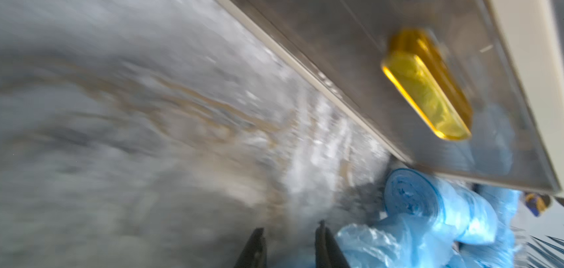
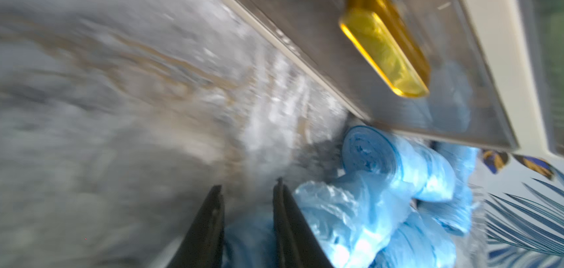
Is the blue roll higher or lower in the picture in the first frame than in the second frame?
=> lower
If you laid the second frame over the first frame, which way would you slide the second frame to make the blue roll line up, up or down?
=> down
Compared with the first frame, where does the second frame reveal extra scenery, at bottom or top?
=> bottom
